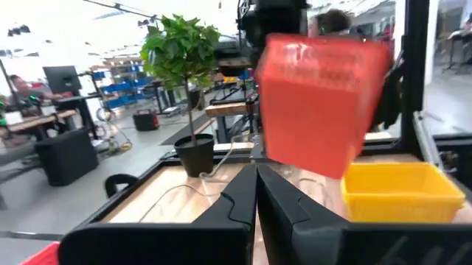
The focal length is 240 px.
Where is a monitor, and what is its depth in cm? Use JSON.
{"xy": [61, 74], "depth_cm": 402.1}
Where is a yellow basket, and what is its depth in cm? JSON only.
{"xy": [400, 202], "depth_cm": 35.8}
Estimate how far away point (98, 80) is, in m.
4.862
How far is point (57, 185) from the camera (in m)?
3.309
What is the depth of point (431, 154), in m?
0.570
